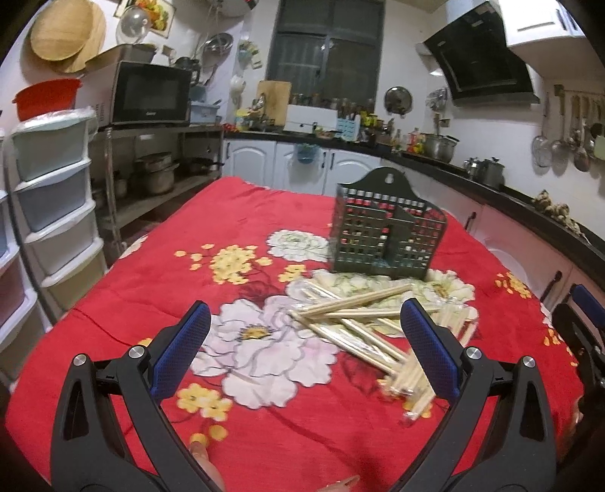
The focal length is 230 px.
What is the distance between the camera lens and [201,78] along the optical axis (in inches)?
60.49

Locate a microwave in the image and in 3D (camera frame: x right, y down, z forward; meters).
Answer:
(151, 95), at (-0.608, -0.589, 0.657)

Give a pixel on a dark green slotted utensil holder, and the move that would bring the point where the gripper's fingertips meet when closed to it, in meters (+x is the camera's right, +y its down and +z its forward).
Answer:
(386, 235), offset (0.125, -0.043, 0.202)

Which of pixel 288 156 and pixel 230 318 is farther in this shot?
pixel 288 156

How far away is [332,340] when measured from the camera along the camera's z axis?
0.728 ft

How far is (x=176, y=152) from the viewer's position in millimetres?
1588

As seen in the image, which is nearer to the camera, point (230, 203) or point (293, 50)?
point (230, 203)

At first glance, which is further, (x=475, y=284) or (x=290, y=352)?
(x=475, y=284)

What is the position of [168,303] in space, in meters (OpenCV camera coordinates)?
(-0.154, 0.072, 0.230)

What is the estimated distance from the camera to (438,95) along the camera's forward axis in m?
1.56

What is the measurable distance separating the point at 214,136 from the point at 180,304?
1.71 m

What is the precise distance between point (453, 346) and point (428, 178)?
108.4 centimetres

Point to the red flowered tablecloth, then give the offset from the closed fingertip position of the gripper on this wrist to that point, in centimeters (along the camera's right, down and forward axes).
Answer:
[144, 288], offset (-19.9, 2.5, 11.0)

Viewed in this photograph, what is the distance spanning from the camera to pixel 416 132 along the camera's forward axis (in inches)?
66.02

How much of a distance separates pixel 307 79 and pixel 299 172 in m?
1.16

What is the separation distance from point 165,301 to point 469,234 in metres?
0.75

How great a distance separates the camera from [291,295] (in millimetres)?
279

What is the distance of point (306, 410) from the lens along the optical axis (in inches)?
5.85

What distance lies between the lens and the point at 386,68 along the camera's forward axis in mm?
1756

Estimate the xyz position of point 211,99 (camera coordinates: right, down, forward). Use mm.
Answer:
(-811, -1264, 1692)
